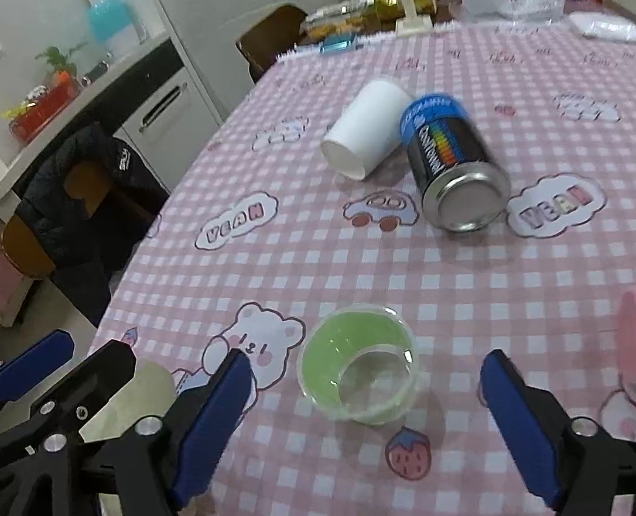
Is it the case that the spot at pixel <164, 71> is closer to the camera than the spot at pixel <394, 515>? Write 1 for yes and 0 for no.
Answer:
0
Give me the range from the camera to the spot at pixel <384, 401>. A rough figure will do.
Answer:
I'd say 8 in.
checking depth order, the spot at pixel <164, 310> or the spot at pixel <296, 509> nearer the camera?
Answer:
Pretty sure it's the spot at pixel <296, 509>.
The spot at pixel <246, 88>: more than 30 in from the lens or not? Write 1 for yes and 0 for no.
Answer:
1
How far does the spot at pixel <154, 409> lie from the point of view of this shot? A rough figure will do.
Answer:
Depth: 8 in.
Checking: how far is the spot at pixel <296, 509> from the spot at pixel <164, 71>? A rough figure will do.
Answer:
Just about 57 in.
